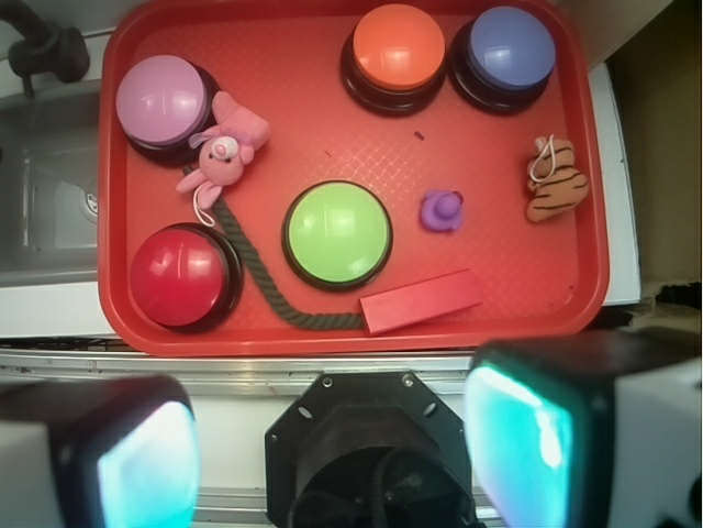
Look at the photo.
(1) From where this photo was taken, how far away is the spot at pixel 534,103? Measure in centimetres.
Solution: ~29.9 cm
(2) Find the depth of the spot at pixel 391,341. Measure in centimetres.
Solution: ~27.6 cm
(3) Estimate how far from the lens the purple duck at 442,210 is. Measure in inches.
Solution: ~10.7 in
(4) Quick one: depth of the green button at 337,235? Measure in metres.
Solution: ~0.262 m
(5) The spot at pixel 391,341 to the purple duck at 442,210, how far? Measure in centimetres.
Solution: ~10.6 cm
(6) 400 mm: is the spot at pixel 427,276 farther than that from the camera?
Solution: No
